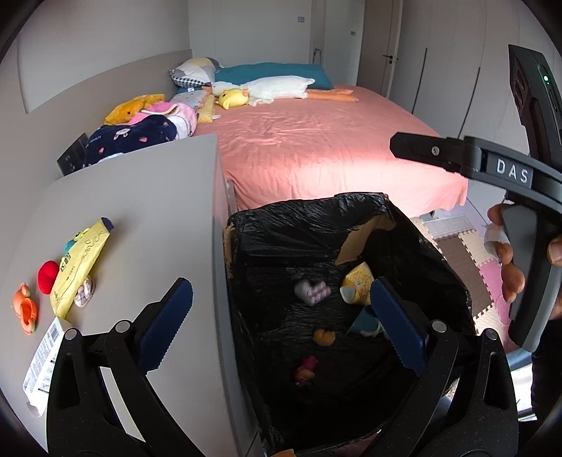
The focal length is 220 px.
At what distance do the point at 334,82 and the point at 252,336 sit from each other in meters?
4.341

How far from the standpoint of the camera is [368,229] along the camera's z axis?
45.2cm

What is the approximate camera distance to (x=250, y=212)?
0.364 metres

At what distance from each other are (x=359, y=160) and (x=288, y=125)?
43.8cm

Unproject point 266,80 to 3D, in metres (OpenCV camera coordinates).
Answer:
(-0.114, -1.057, 1.329)

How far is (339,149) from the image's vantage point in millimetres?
921

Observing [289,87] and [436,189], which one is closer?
[436,189]

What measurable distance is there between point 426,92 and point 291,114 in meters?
1.725

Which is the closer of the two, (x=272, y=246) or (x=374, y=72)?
(x=272, y=246)

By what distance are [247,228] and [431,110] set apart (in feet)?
7.840

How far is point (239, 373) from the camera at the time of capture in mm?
204

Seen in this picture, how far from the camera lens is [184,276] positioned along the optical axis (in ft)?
0.624

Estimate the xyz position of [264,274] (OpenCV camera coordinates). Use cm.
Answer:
(-3.6, 9.9, 42.5)

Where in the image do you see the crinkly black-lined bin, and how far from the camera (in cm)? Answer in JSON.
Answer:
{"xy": [299, 225], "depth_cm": 39.9}

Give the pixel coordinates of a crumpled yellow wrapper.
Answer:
(79,265)

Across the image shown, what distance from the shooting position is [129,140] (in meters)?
0.431

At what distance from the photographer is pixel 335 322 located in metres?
0.425

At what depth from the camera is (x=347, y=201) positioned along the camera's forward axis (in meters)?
0.396

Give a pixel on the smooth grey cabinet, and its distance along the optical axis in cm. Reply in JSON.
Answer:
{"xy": [147, 218], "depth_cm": 23.8}

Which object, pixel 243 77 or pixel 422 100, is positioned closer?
pixel 243 77
